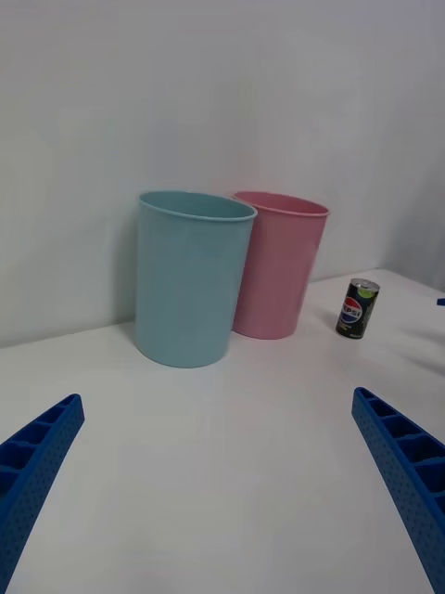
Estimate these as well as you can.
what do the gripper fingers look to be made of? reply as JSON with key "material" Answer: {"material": "plastic"}
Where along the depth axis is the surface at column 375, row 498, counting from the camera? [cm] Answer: Roughly 35.5 centimetres
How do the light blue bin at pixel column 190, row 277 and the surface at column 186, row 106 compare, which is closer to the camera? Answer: The light blue bin at pixel column 190, row 277
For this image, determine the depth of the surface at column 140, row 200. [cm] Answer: Roughly 46.4 centimetres
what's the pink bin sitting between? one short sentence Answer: The pink bin is between a light blue bin and a Pepsi can.
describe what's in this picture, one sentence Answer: A light blue bin, a pink bin and a dark Pepsi can stand on a white surface by a white wall, with blue gripper fingers at the lower edges.
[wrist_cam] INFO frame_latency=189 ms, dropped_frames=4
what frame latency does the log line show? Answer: 189 ms
